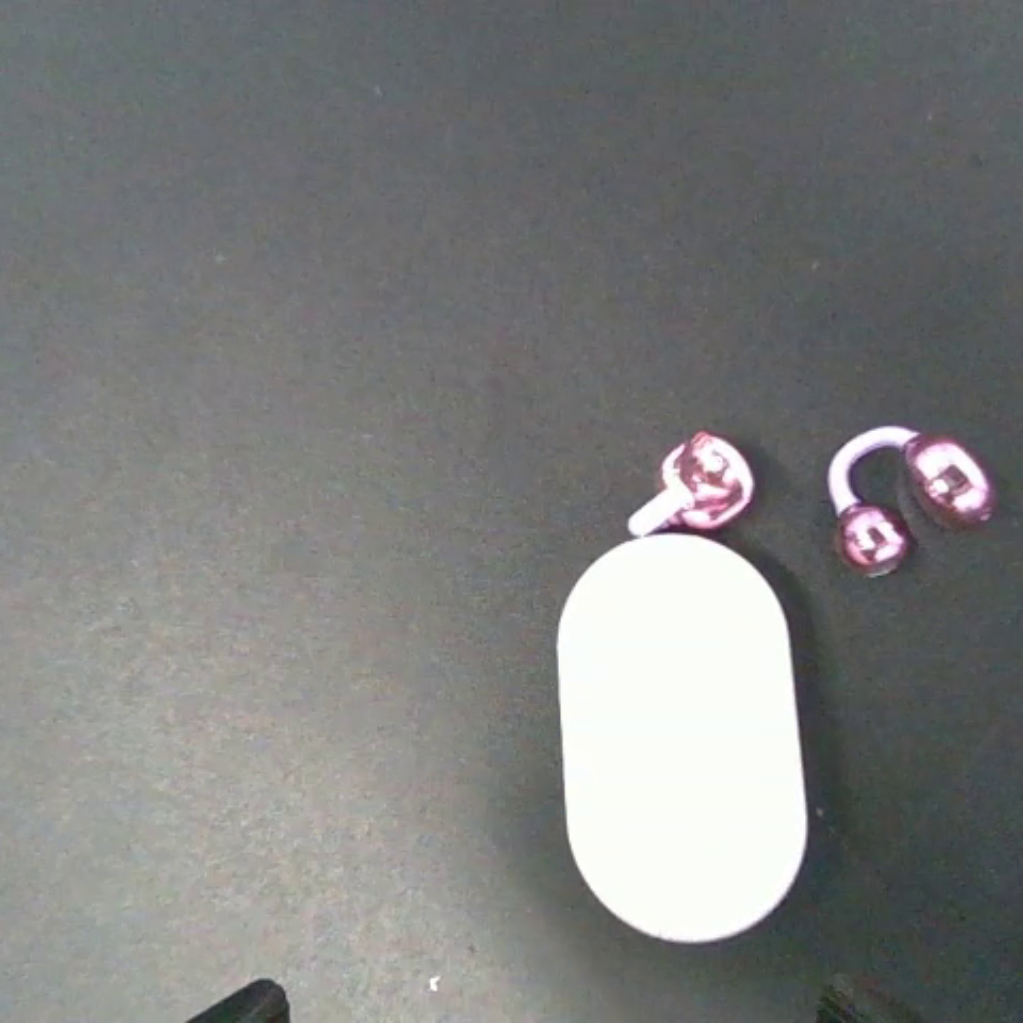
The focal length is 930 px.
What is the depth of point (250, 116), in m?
0.203
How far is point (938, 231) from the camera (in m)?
0.186
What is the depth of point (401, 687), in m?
0.176
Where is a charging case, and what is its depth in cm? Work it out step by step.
Pixel: (687, 810)
Opposite edges: (661, 536), (697, 939)
Size in the image = sqrt((697 - 661)**2 + (939 - 536)**2) = 405 px
Physical size ~ 6.8 cm
Distance = focal length * physical size / size in the image = 930 * 6.8 / 405 = 15.6 cm
